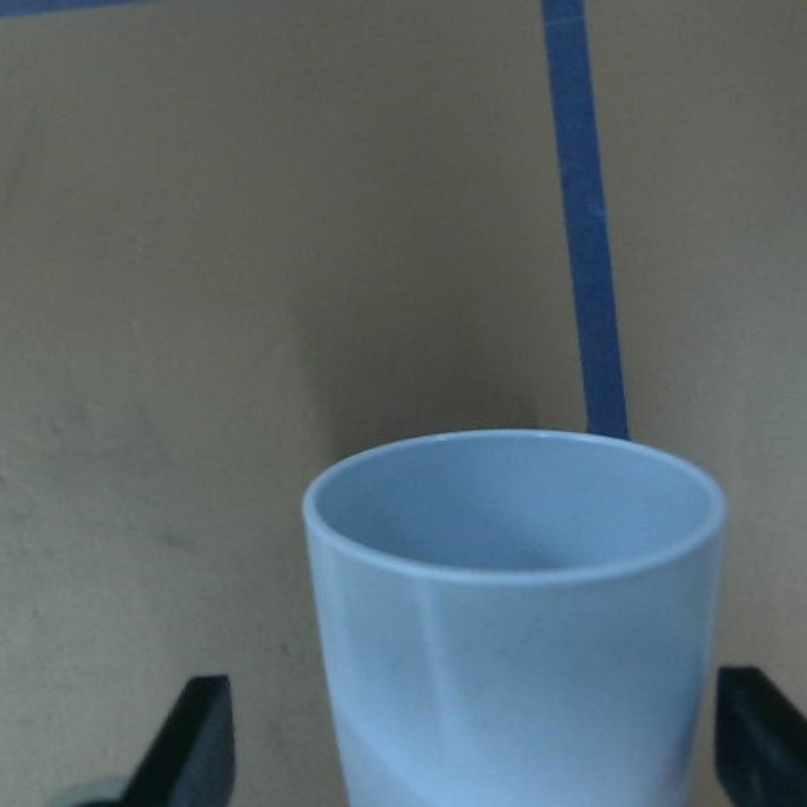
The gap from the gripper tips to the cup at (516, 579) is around 5.2 cm.
